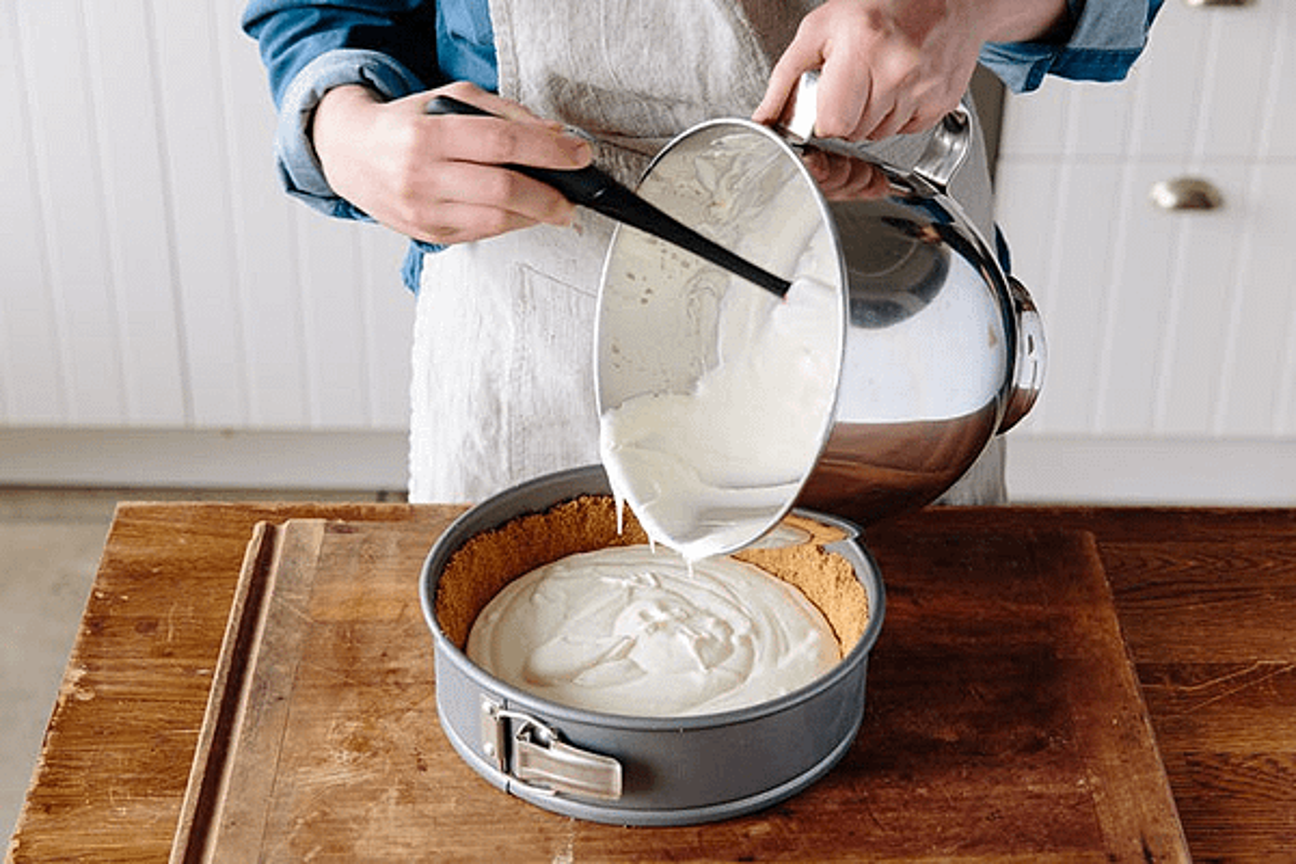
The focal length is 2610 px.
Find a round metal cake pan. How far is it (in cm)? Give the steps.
Position in the image: (640, 744)
Endpoints: (437, 670), (847, 748)
Span in pixels = √((847 − 437)² + (748 − 670)²) = 417 px
Real span ≈ 21.0 cm
Depth = focal length × real span ÷ span in pixels = 2610 × 21.0 ÷ 417 = 131.4 cm
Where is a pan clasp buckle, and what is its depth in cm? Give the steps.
Position in the image: (545, 757)
Endpoints: (482, 724), (621, 793)
Span in pixels = √((621 − 482)² + (793 − 724)²) = 155 px
Real span ≈ 7.7 cm
Depth = focal length × real span ÷ span in pixels = 2610 × 7.7 ÷ 155 = 129.7 cm
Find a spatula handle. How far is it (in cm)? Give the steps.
Position in the image: (625, 208)
Endpoints: (430, 100), (785, 294)
Span in pixels = √((785 − 430)² + (294 − 100)²) = 405 px
Real span ≈ 20.3 cm
Depth = focal length × real span ÷ span in pixels = 2610 × 20.3 ÷ 405 = 130.8 cm
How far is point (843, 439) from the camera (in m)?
1.209
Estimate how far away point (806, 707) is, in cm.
131.1
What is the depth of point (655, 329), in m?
1.396
